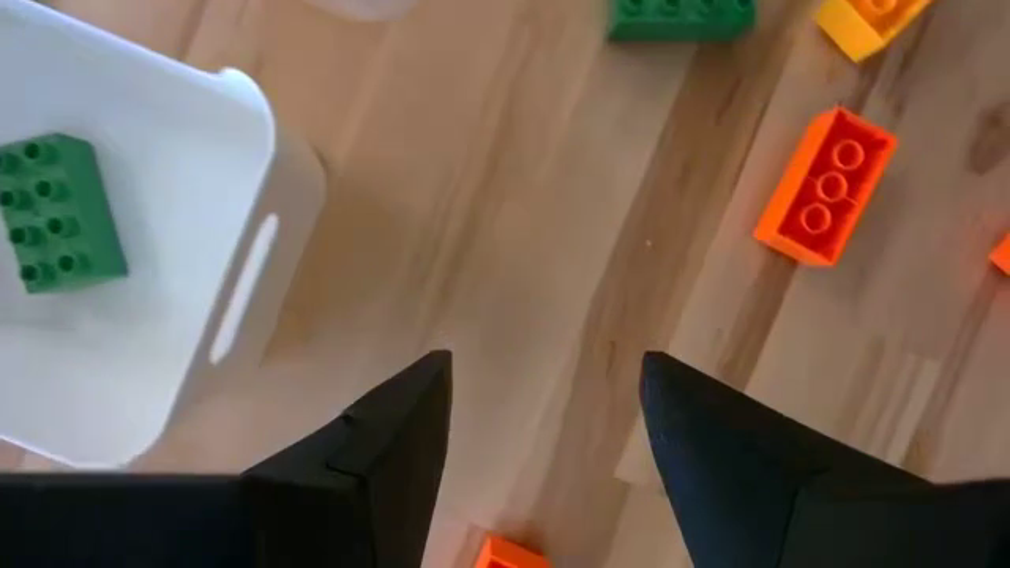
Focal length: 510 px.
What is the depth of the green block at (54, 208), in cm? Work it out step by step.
Actual size ≈ 6.5 cm
Endpoints: (35, 138), (77, 287)
Size in the image = √((77 - 35)² + (287 - 138)²) = 155 px
Depth = focal length · actual size / size in the image = 510 · 6.5 / 155 = 21.4 cm
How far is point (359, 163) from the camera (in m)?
0.242
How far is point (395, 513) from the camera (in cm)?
6.8
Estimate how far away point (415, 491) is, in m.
0.078
